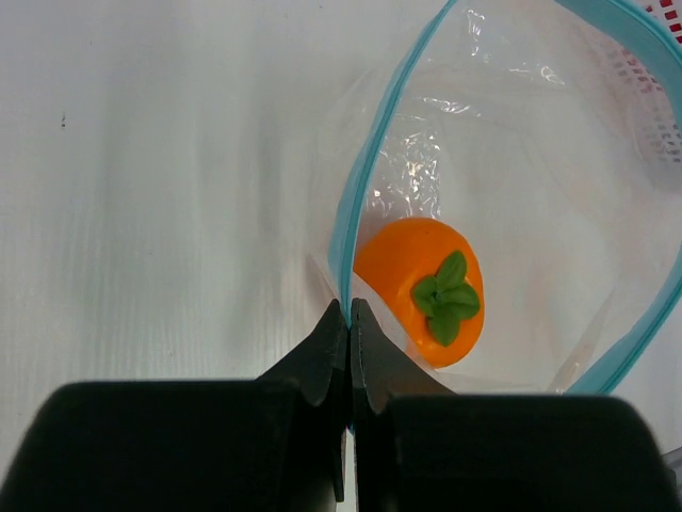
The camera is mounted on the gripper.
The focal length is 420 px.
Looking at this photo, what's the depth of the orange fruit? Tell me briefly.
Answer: Looking through the camera, the orange fruit is about 21.2 cm away.
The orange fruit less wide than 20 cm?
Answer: Yes.
